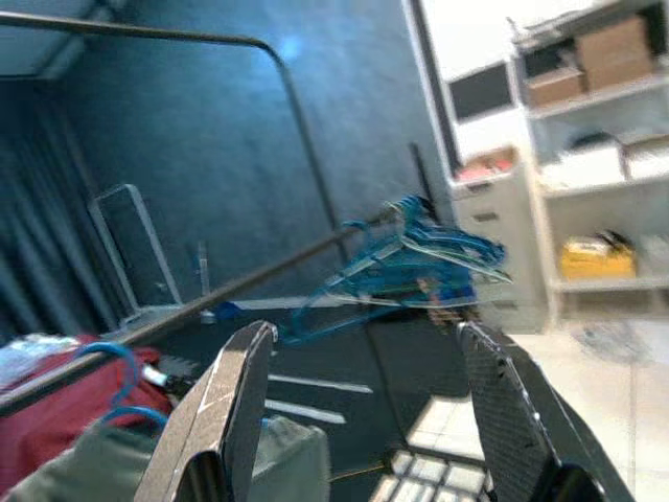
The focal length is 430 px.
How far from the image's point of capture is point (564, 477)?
0.066 metres

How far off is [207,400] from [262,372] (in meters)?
0.022

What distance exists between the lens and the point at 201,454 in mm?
67

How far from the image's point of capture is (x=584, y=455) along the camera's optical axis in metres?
0.066

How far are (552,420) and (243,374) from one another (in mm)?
58

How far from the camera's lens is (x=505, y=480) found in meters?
0.083

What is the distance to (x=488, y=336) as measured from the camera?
0.326 feet

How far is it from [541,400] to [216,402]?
0.197ft

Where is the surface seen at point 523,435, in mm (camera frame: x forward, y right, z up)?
(77, 34, -34)

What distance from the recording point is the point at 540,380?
82 mm

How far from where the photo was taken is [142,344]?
0.414 m

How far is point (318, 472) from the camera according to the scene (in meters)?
0.440

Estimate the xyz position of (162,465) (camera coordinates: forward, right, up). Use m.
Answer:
(0.070, -0.029, -0.036)

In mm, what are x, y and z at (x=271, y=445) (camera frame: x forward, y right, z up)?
(421, -68, -196)

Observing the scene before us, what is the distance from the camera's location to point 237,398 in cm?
7.8

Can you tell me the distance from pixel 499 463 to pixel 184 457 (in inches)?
2.43
